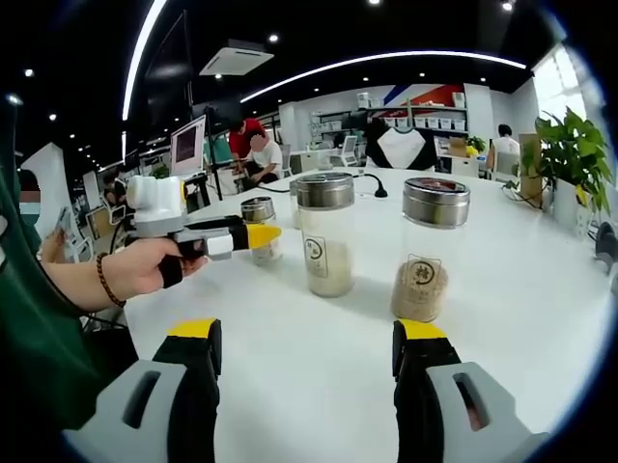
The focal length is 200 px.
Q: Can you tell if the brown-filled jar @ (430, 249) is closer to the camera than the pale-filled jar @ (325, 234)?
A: yep
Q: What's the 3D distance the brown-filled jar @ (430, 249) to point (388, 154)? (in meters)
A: 1.215 m
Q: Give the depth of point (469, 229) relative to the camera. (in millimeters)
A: 297 mm
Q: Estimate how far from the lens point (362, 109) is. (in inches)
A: 172.0 in
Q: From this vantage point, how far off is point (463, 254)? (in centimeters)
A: 23.3 cm
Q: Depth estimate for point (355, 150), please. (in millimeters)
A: 3452 mm
